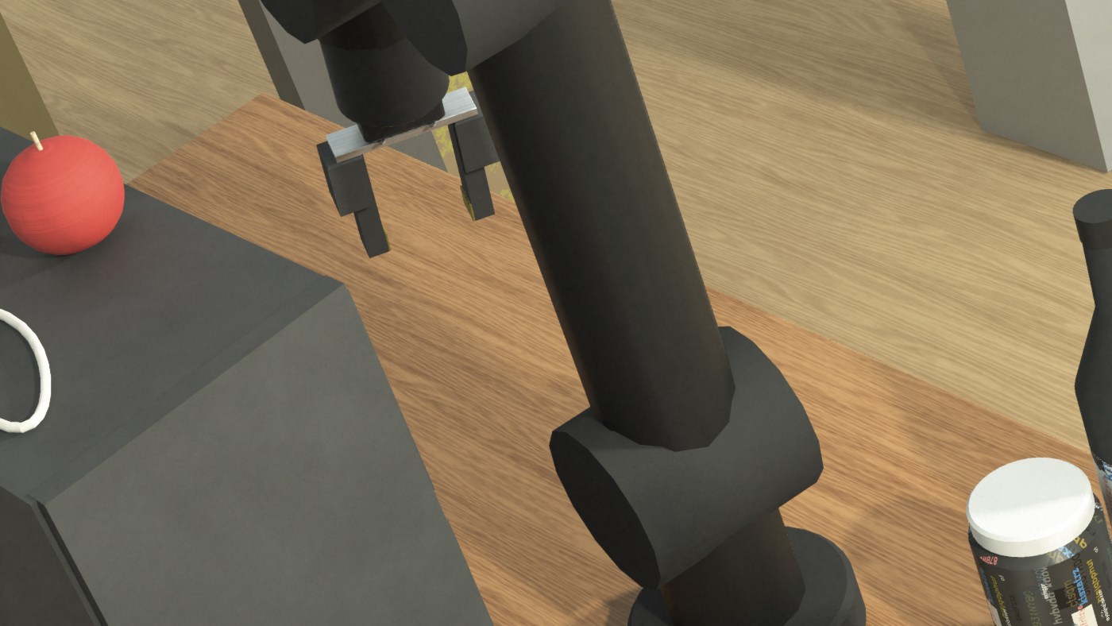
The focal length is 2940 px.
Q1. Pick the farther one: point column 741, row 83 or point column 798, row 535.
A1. point column 741, row 83

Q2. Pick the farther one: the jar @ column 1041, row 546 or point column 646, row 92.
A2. point column 646, row 92

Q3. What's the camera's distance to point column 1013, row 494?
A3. about 1.62 m

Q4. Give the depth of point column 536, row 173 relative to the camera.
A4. about 1.57 m

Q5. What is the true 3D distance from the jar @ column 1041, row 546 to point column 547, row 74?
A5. about 0.37 m

